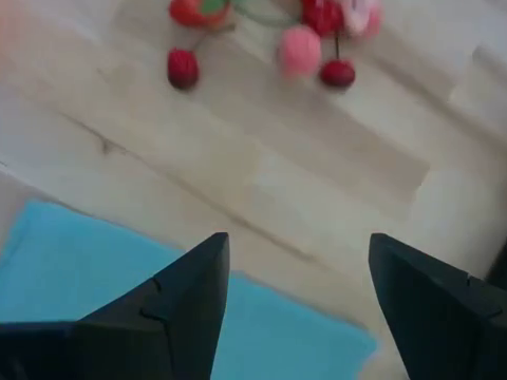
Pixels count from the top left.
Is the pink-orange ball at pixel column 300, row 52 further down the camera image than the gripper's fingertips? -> No.
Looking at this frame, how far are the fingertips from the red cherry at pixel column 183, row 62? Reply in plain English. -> Approximately 135 millimeters.
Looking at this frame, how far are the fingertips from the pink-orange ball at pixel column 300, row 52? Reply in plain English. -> Approximately 130 millimeters.
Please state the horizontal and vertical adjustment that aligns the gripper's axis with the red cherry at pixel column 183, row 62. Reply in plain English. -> Aligning the claw with the red cherry at pixel column 183, row 62 in the end effector's frame takes 62 millimeters to the left and 55 millimeters up.
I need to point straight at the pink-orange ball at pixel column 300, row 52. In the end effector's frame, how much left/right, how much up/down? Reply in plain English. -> The gripper should go 3 millimeters to the right and 61 millimeters up.
